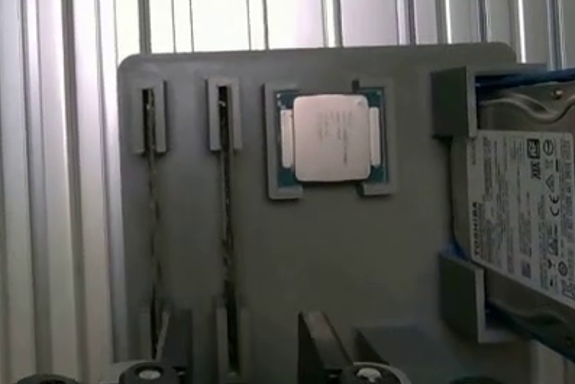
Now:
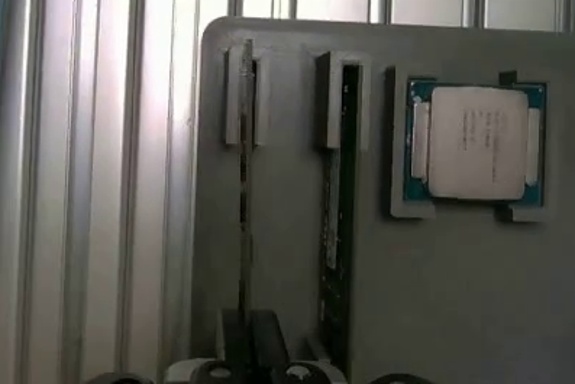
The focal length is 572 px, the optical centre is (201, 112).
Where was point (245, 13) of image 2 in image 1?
[153, 48]
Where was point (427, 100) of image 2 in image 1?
[290, 107]
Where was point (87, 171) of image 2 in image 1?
[41, 182]
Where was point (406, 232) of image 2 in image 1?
[285, 210]
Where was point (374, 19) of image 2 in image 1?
[253, 42]
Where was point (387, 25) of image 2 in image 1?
[260, 49]
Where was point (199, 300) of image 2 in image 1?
[133, 274]
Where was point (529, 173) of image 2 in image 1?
[373, 157]
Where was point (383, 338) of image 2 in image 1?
[276, 291]
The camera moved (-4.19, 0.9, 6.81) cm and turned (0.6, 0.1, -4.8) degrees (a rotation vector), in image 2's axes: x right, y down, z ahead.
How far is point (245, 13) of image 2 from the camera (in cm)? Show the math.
In image 1: (153, 48)
Lens distortion: small
Without the rotation = (153, 48) rotated by (-0.6, -0.1, 4.8) degrees = (157, 50)
Parallax in x = 157 - 245 = -88 px
Pixels from centre = 157 - 201 = -44 px
Depth = (focal length × move right - pixels from centre × move ahead) / parallax = (572 × (-4.19) - (-44) × 6.81) / (-88) = (-2396.68 - (-299.64)) / (-88) = -2097.04 / (-88) = 23.8 cm
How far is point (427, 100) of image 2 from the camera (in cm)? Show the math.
In image 1: (290, 107)
Lens distortion: small
Without the rotation = (290, 107) rotated by (-0.6, -0.1, 4.8) degrees = (289, 120)
Parallax in x = 289 - 427 = -138 px
Pixels from centre = 289 - 201 = 88 px
Depth = (focal length × move right - pixels from centre × move ahead) / parallax = (572 × (-4.19) - 88 × 6.81) / (-138) = (-2396.68 - 599.28) / (-138) = -2995.96 / (-138) = 21.7 cm
